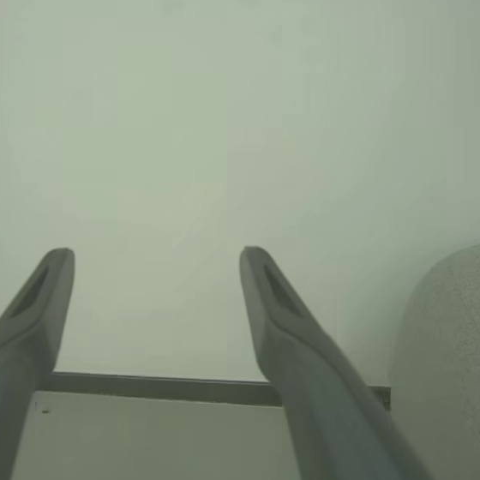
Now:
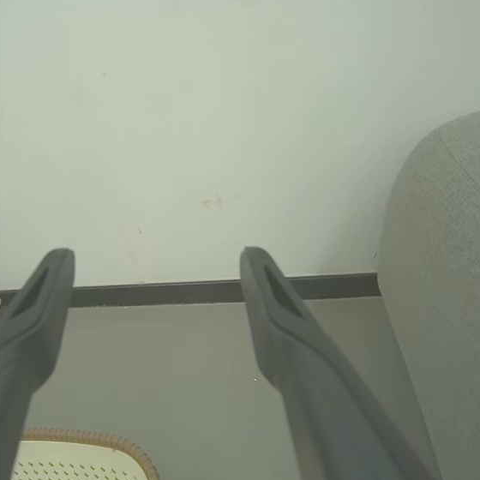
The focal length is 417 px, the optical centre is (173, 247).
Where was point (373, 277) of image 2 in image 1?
[386, 391]
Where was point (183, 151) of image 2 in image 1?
[190, 253]
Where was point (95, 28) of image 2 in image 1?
[108, 139]
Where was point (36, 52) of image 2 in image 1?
[52, 156]
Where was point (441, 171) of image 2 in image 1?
[448, 311]
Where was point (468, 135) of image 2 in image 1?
[478, 272]
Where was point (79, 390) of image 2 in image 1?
out of view
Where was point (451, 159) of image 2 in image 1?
[459, 298]
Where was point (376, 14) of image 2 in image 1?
[383, 139]
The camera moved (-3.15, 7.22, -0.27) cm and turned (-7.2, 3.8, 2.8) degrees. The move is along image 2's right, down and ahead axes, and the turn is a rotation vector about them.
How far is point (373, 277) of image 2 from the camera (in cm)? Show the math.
Match in image 1: (386, 391)
Lens distortion: small
Corrected for the turn = (386, 391) rotated by (7.2, -3.8, -2.8) degrees = (351, 322)
Disparity in y = 322 − 277 = 45 px
Pixels from centre = 322 − 247 = 75 px
Depth = (focal length × move down − pixels from centre × move ahead) / disparity = (417 × 7.22 − 75 × (-0.27)) / 45 = (3010.74 − (-20.25)) / 45 = 3030.99 / 45 = 67.4 cm
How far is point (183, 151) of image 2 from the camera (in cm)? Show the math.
Match in image 1: (190, 253)
Lens distortion: small
Corrected for the turn = (190, 253) rotated by (7.2, -3.8, -2.8) degrees = (161, 200)
Disparity in y = 200 − 151 = 49 px
Pixels from centre = 200 − 247 = -47 px
Depth = (focal length × move down − pixels from centre × move ahead) / disparity = (417 × 7.22 − (-47) × (-0.27)) / 49 = (3010.74 − 12.69) / 49 = 2998.05 / 49 = 61.2 cm
